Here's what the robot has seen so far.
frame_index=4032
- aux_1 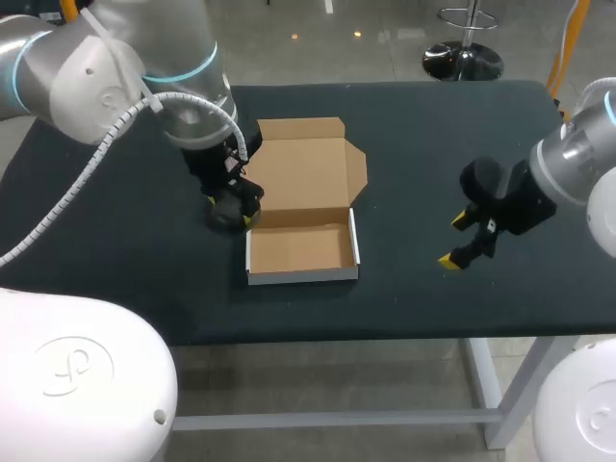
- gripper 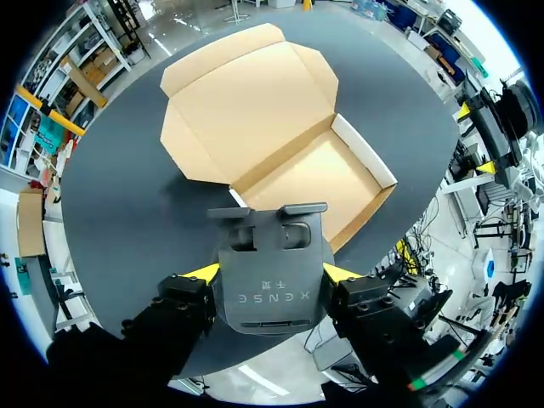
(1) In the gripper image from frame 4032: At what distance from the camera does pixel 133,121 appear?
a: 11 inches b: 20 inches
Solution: a
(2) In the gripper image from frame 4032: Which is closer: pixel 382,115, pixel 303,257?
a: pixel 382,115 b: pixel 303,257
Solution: b
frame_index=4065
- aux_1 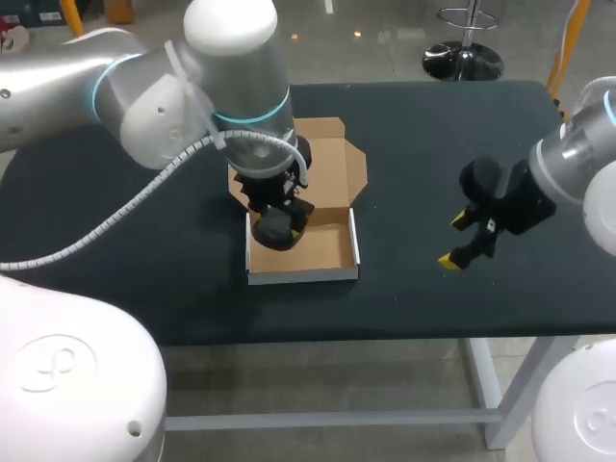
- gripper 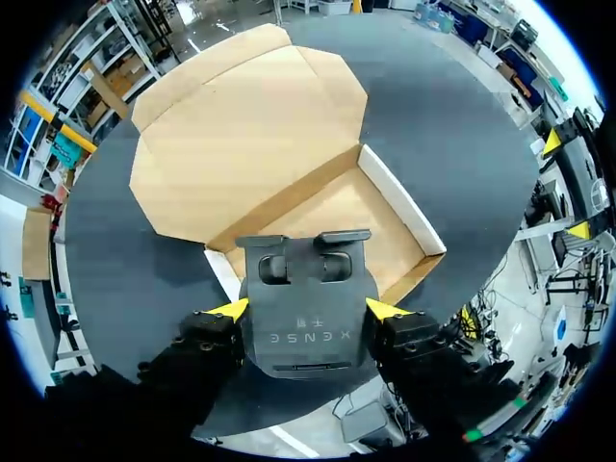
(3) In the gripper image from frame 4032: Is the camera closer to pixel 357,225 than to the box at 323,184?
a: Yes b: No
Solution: a
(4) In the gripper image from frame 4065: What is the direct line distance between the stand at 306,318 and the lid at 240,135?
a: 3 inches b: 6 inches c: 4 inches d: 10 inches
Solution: b
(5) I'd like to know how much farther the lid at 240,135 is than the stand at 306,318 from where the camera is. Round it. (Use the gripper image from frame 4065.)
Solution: 3 inches
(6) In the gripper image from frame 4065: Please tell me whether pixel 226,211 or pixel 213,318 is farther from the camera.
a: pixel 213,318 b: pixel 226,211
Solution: b
